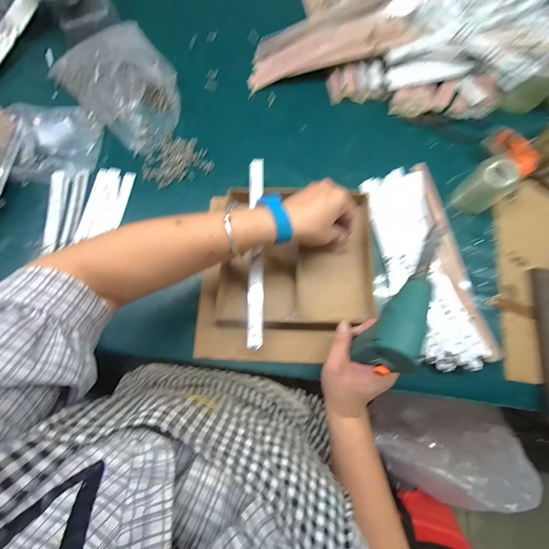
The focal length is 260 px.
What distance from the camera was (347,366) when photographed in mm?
294

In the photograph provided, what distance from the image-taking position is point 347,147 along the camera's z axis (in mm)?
456

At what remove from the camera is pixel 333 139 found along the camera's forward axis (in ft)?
1.52

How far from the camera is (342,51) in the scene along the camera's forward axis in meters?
0.48

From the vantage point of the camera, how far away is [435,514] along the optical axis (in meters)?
0.56

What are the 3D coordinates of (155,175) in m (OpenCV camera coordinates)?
(-0.209, -0.173, 0.457)

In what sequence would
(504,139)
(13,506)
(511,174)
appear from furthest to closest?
(504,139) > (511,174) > (13,506)

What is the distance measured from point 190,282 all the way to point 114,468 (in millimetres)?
278

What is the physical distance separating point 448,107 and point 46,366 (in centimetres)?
65.8

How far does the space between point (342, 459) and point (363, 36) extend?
66.7 centimetres

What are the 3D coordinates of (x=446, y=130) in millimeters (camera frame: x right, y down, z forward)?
(311, -260, 473)

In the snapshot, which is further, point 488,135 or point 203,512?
point 488,135

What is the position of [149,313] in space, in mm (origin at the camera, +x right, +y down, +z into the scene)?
(-192, 60, 400)

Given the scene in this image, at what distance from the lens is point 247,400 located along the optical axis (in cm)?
36.8

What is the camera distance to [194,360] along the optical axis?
0.38 m

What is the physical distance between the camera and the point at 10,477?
5.80 inches

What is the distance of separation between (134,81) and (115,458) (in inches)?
23.04

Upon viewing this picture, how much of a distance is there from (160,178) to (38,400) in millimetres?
373

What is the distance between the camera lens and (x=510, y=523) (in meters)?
0.98

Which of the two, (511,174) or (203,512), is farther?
(511,174)

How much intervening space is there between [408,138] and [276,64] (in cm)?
28.6

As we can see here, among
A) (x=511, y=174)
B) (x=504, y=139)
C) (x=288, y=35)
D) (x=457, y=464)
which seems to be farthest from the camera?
(x=457, y=464)

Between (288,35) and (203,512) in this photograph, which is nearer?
(203,512)
